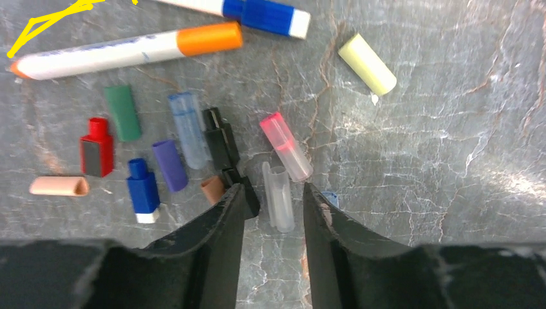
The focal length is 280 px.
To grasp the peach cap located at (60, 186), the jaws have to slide left.
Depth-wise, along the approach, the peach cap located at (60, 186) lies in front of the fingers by 15 mm.
